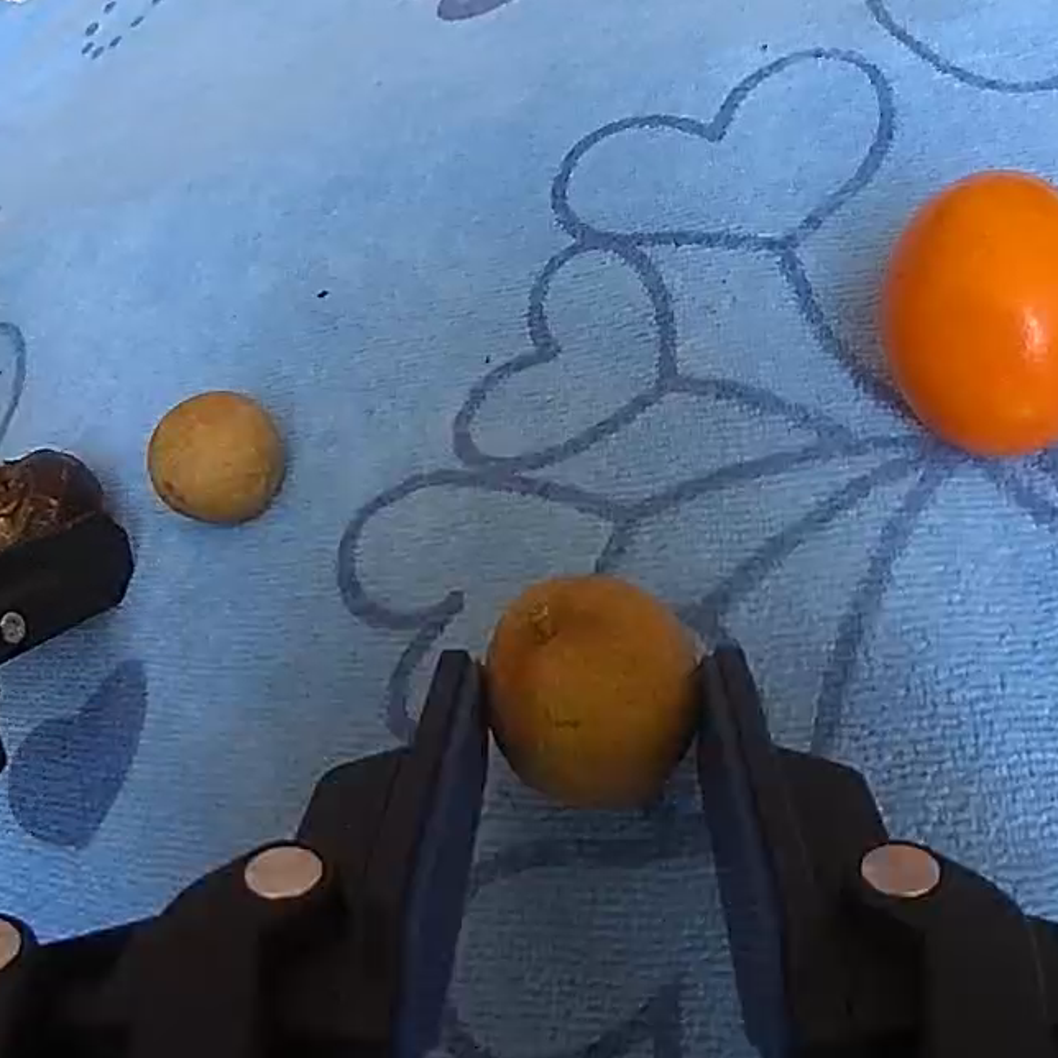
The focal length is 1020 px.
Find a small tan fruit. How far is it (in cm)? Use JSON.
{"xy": [595, 676], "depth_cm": 11.0}
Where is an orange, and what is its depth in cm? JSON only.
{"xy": [996, 283], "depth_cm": 12.9}
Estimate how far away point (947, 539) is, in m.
0.139
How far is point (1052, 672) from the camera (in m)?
0.121
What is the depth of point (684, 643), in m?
0.117
